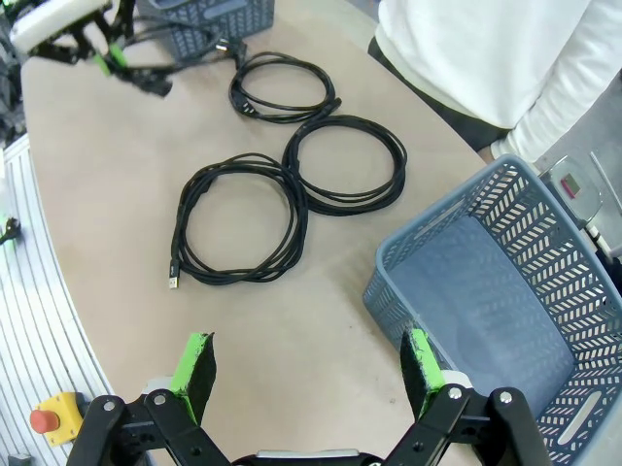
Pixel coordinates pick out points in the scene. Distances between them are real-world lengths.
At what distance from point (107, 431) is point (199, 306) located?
1.068 ft

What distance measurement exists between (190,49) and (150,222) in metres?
0.321

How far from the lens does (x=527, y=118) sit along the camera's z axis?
0.460 metres

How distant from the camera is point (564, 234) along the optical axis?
12.64 inches

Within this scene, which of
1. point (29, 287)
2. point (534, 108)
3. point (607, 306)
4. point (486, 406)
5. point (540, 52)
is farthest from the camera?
point (29, 287)

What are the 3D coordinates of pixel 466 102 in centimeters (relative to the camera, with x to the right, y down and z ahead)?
(24.7, -22.1, 49.1)

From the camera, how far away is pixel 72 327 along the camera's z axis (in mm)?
495

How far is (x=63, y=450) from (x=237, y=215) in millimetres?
508

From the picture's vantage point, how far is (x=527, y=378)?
36.3 centimetres

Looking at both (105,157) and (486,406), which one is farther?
(105,157)

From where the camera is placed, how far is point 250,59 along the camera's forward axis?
521mm

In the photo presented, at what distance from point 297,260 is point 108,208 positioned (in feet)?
0.899

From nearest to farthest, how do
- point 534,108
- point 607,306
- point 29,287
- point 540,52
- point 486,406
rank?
point 486,406 < point 607,306 < point 540,52 < point 534,108 < point 29,287

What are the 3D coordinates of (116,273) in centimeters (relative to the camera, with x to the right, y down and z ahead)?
(-24.5, 4.0, 39.5)

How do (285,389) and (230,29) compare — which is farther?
(230,29)

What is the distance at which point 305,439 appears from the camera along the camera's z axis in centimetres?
33.8

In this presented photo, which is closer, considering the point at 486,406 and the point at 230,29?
the point at 486,406

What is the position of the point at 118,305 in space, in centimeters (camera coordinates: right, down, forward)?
(-23.5, 7.8, 38.0)

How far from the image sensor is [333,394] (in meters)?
0.358

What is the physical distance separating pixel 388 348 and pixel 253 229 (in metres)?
0.213

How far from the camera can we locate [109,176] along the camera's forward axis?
0.446 meters

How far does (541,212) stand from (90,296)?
0.552m

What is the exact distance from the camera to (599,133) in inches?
67.60
